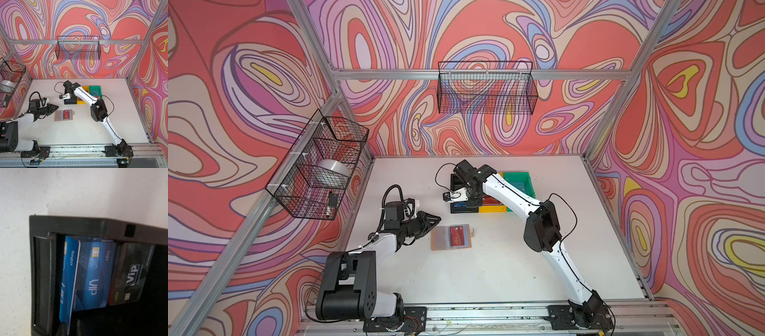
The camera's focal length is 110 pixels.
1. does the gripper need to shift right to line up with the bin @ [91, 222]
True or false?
True.
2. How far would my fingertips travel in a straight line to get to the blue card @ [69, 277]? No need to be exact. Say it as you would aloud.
Four centimetres.
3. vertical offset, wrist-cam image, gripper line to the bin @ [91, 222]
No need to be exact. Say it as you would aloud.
Eight centimetres up.
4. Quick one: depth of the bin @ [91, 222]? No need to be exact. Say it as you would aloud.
Six centimetres.
